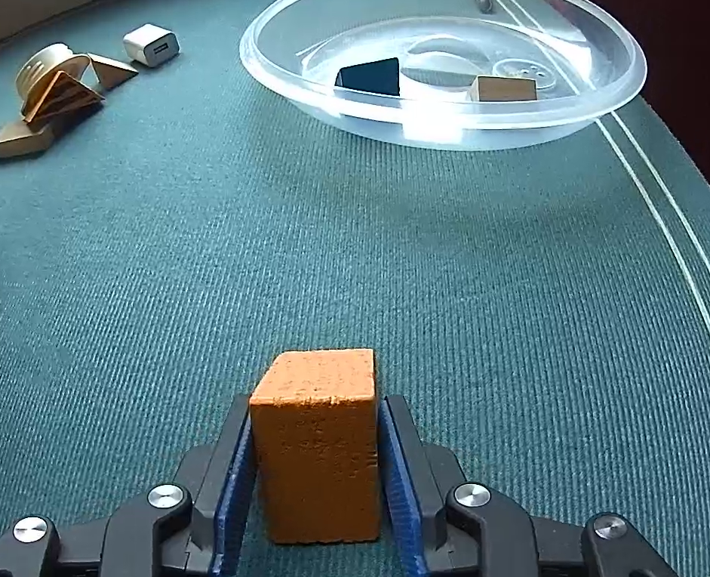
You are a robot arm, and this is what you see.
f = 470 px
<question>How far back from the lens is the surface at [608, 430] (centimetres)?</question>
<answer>12.0 centimetres</answer>
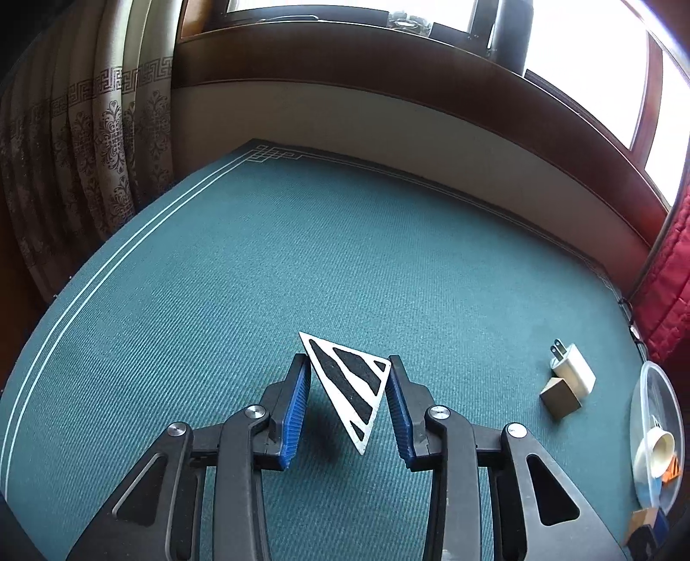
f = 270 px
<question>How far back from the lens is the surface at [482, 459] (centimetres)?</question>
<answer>6.3 centimetres</answer>
